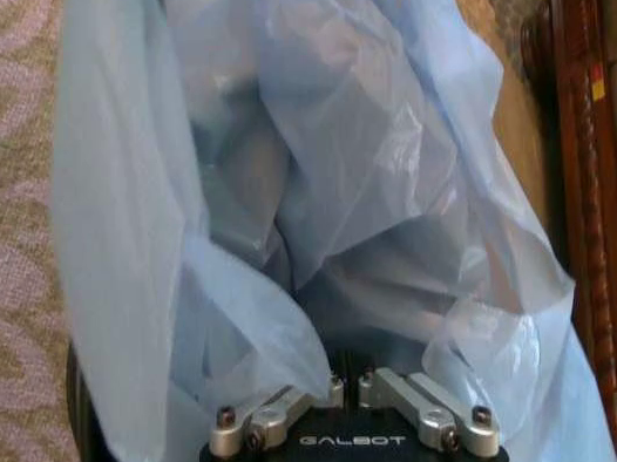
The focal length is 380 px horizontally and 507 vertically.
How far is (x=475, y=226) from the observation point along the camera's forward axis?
7.63 inches

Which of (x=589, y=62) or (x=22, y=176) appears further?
(x=589, y=62)

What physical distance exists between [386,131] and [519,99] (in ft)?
2.602

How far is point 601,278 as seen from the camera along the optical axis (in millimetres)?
597

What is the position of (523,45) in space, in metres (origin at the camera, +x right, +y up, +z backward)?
(0.499, 0.323, -0.868)

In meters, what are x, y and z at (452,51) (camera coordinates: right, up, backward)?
(0.070, 0.065, -0.183)

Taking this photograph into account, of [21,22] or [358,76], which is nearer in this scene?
[358,76]

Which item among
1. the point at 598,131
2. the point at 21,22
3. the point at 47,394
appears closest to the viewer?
the point at 47,394

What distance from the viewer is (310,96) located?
0.175m

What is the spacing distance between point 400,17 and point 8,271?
340mm

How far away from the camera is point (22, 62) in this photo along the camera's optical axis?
35.2 cm

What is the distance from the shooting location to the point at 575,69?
716mm

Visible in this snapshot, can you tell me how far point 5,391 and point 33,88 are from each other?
19.8 cm

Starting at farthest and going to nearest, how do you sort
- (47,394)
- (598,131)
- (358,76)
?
(598,131) → (47,394) → (358,76)

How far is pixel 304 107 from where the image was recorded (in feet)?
0.584

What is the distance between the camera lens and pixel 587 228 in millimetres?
632

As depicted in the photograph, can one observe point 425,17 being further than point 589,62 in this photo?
No

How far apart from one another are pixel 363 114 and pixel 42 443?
328 millimetres

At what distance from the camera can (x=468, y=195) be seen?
0.192 m

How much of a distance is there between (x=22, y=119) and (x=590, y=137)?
821 millimetres

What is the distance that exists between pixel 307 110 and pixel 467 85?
0.080 metres

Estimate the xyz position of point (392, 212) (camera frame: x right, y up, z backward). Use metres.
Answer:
(0.041, 0.007, -0.185)

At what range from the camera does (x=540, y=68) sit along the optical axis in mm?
844
